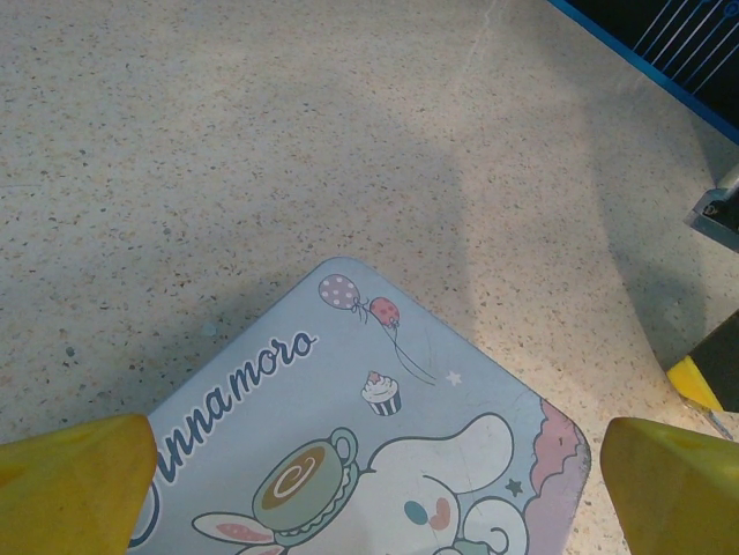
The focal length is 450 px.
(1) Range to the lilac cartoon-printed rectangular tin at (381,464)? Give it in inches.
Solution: 5.7 inches
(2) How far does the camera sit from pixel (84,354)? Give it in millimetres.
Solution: 214 millimetres
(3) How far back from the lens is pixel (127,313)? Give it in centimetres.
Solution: 23.1 centimetres
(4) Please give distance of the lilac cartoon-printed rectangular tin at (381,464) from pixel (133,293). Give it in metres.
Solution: 0.168 metres
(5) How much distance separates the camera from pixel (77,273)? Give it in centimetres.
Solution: 23.7 centimetres
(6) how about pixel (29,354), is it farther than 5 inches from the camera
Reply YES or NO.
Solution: YES
